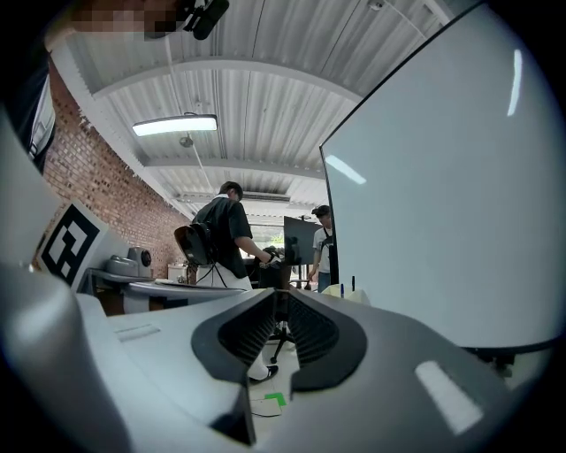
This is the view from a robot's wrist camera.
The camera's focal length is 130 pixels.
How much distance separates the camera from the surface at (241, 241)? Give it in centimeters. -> 84.7 centimeters
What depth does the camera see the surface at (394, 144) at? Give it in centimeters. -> 31.6 centimeters
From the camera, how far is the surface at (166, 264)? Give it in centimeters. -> 277.3 centimeters
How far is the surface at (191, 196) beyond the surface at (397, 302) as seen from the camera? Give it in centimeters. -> 297.6 centimeters
